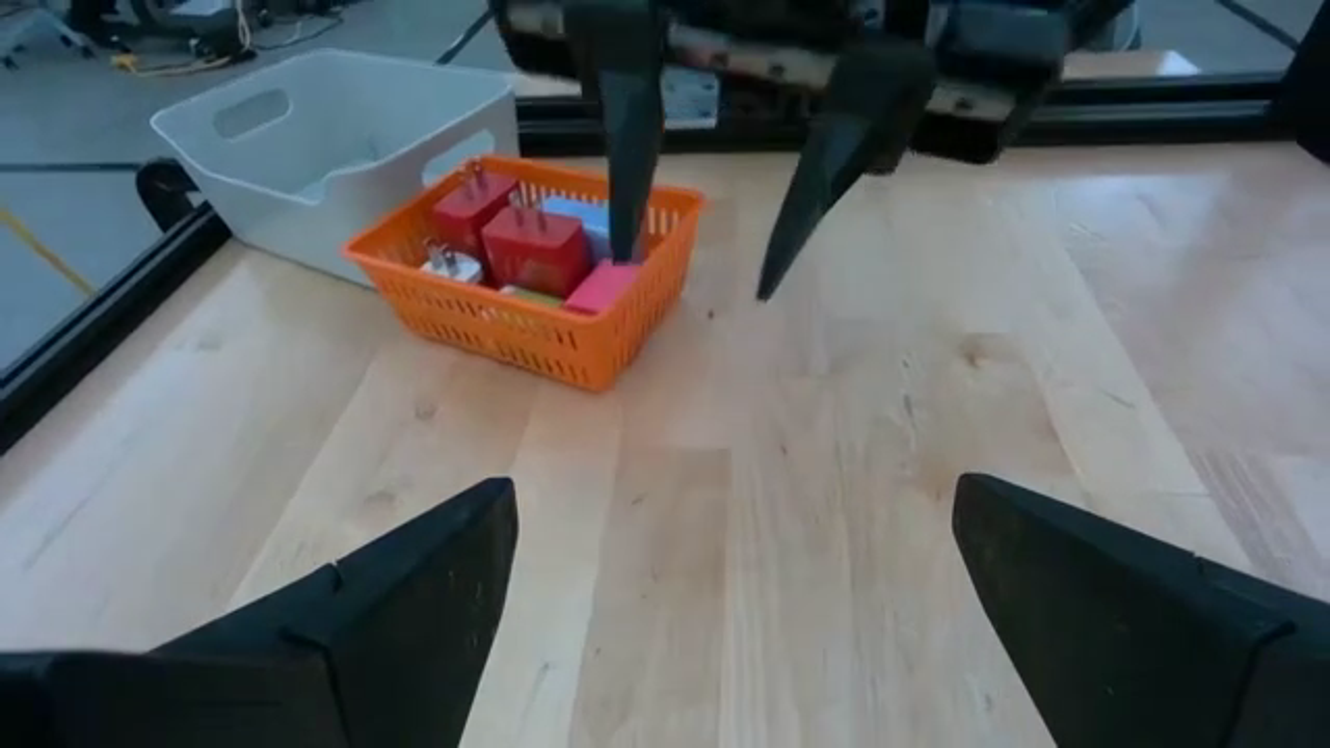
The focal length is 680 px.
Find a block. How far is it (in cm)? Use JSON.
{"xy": [537, 256], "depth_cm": 32.3}
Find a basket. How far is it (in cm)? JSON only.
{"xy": [312, 144], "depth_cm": 49.9}
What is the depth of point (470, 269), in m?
0.343
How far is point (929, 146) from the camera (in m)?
0.239
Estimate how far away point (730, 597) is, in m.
0.242
